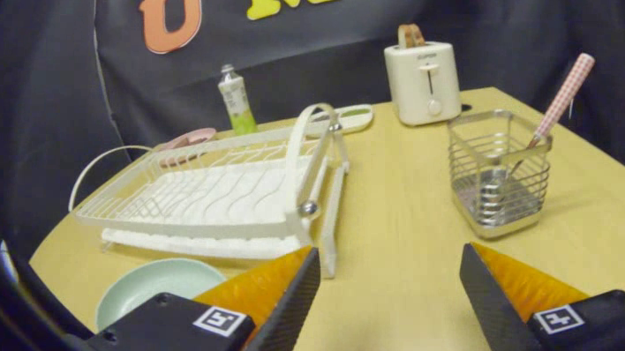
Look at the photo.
Comparing the cream toaster at pixel (424, 79) and the wooden tabletop at pixel (394, 241), the more distant object is the cream toaster.
Comparing the point at (621, 49) and the point at (515, 14), the more distant object is the point at (515, 14).
Comparing the point at (367, 263) and the point at (350, 41), the more distant object is the point at (350, 41).
Comparing the point at (579, 140) and the point at (518, 85), the more distant object is the point at (518, 85).
The estimated depth of the point at (184, 65) from the camera is 872 millimeters.
Between the wooden tabletop at pixel (394, 241) and the cream toaster at pixel (424, 79), the distance is 346 millimeters.
